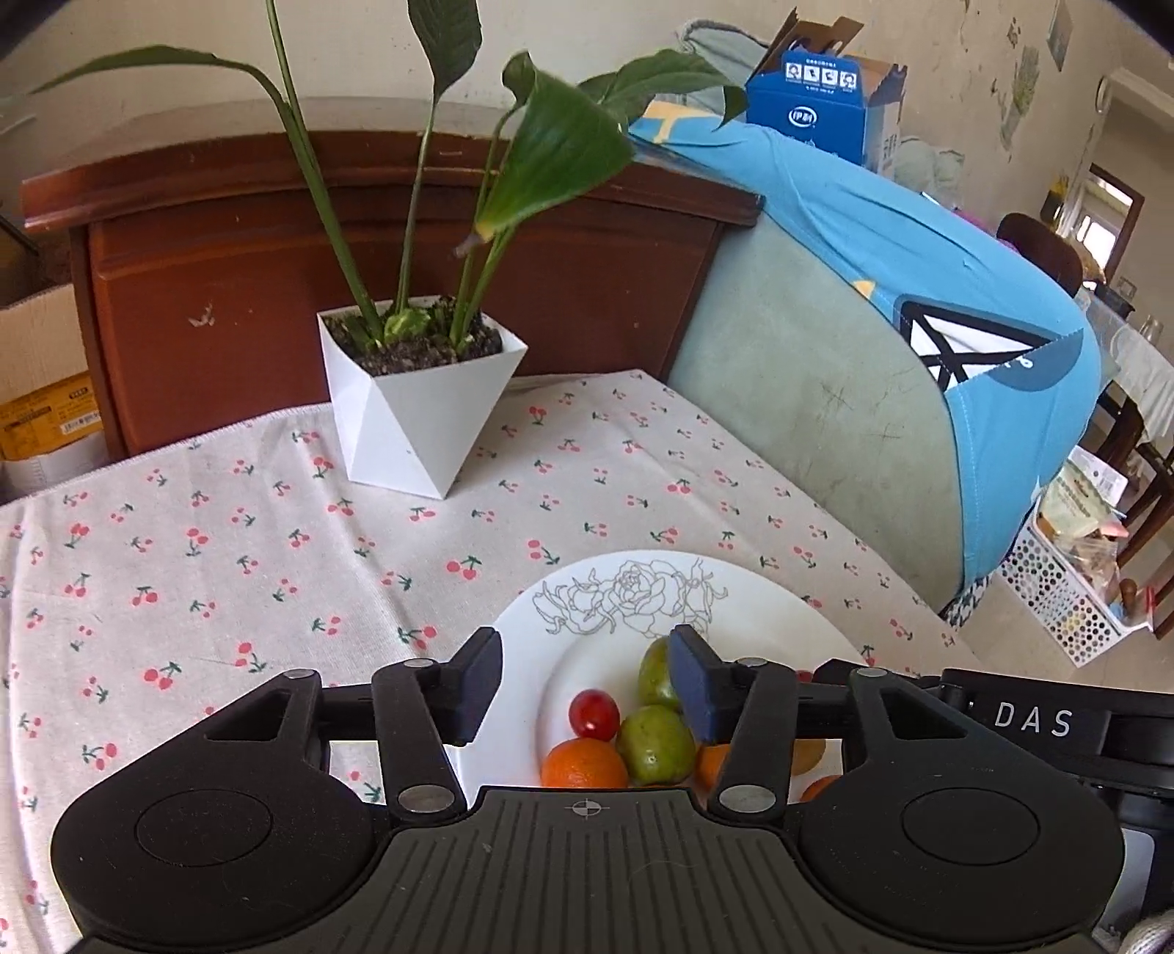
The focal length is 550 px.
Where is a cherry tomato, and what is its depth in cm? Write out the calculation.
Position in the image: (593, 715)
Endpoints: (567, 710), (620, 718)
Size in the image = √((620 - 567)² + (718 - 710)²) = 54 px
Actual size ≈ 2.0 cm
Distance from the camera = focal length × actual size / size in the image = 550 × 2.0 / 54 = 20.4 cm
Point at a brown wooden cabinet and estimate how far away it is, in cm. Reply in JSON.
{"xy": [367, 242], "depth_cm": 24.9}
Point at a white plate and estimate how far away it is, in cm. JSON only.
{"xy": [771, 608], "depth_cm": 26.9}
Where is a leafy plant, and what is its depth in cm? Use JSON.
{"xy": [410, 411], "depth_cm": 23.7}
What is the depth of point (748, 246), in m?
0.41
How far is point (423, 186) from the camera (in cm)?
24.0
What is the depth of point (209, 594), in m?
0.20
